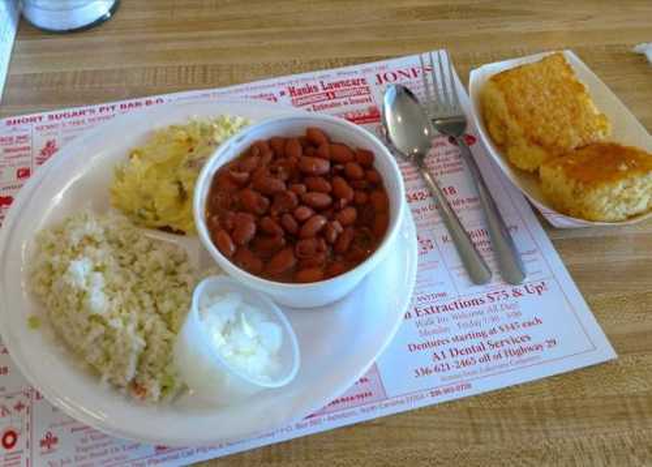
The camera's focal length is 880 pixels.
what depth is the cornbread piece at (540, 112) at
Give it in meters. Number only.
0.559

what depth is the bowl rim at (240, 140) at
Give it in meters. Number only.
0.499

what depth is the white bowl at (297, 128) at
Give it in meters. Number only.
0.511

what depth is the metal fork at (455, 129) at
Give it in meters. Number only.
0.589

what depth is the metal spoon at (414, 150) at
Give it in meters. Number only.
0.576

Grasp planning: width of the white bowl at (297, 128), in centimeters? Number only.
11.2

